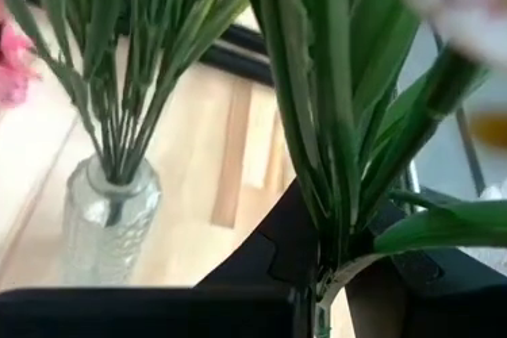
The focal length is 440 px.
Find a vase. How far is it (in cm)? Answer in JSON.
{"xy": [111, 210], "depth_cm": 25.6}
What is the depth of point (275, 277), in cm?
6.1
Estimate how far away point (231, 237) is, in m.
0.401
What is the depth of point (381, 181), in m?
0.077
